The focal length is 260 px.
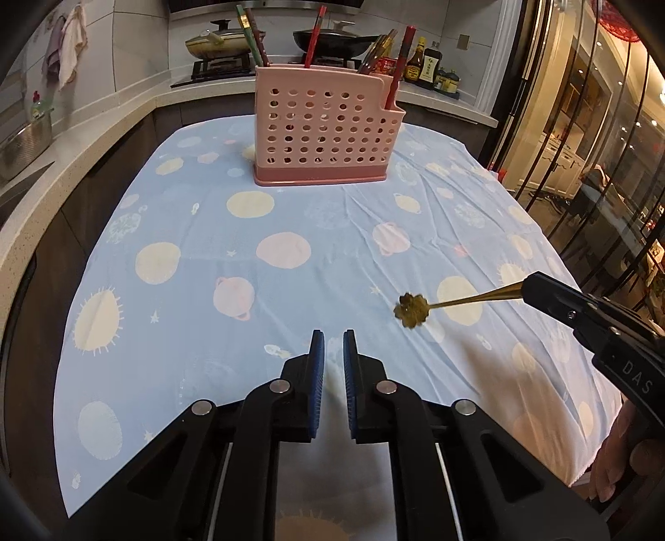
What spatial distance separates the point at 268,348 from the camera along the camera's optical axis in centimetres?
16.9

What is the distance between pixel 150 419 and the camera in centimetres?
11.7

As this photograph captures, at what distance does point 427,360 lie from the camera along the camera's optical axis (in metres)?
0.177

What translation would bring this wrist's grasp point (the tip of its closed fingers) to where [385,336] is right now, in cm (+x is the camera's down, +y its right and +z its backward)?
(1.5, 4.0, -5.7)

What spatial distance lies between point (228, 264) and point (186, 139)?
0.341 metres

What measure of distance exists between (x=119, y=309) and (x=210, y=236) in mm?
113

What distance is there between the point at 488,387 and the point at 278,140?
0.318m

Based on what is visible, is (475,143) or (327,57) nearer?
(327,57)

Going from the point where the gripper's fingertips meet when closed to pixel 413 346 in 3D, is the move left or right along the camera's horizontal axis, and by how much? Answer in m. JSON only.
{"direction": "right", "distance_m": 0.062}

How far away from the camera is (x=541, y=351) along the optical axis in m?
0.191

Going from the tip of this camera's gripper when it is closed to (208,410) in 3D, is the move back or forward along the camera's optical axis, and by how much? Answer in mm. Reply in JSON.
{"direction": "back", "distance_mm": 68}

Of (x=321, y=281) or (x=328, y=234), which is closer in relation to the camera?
(x=321, y=281)

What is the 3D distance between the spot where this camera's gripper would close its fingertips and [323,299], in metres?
0.072

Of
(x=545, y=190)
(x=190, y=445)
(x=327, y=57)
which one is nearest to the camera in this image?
(x=190, y=445)

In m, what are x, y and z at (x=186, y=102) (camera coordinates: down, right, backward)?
(-0.500, -0.437, -0.546)

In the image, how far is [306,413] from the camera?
0.070 meters

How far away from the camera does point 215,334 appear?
0.549ft

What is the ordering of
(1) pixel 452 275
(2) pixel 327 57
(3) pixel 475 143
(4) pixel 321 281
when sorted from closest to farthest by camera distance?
1. (4) pixel 321 281
2. (1) pixel 452 275
3. (2) pixel 327 57
4. (3) pixel 475 143

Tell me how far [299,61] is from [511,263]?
1.253 m

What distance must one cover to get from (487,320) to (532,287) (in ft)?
0.336

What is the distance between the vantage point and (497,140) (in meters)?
0.897

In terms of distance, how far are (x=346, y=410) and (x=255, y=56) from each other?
1.128 feet

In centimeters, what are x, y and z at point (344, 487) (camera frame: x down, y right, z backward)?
(13.1, 0.7, -11.3)

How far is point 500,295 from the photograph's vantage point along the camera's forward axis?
141 mm

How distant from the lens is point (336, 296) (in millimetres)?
204

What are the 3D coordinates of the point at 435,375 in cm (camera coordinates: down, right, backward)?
(7.9, 7.7, -17.0)

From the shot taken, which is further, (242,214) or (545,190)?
(545,190)
